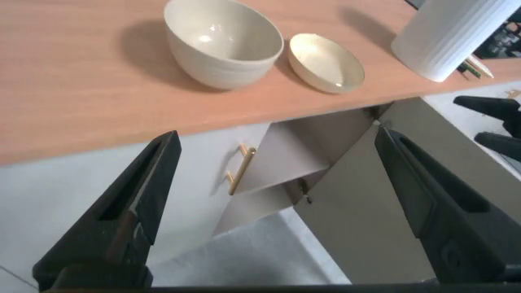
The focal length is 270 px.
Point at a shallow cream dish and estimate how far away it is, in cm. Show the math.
Location: (326, 60)
Opposite edges: (288, 45), (360, 84)
Apparent span = sqrt((360 - 288)^2 + (84 - 45)^2) = 82 px
True span: about 13.9 cm
Distance from the camera = focal length * true span / apparent span = 270 * 13.9 / 82 = 45.8 cm
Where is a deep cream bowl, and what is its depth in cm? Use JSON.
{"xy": [224, 41], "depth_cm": 37.6}
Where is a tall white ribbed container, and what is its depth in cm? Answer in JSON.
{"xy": [444, 37], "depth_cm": 51.1}
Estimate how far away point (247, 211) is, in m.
0.99
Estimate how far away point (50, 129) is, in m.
0.25
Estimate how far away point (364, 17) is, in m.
0.69
